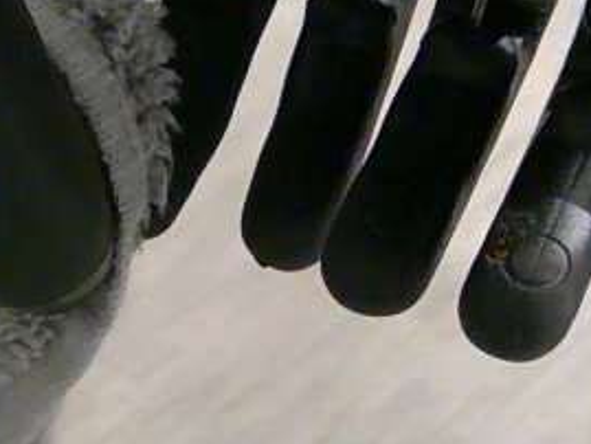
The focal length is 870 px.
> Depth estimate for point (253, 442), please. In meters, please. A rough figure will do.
Maybe 0.48 m.
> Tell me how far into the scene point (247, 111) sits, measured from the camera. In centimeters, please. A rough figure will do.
55 cm or so.
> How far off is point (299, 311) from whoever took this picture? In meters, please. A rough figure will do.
That's 0.51 m.
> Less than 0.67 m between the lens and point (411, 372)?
Yep
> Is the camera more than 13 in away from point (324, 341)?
Yep
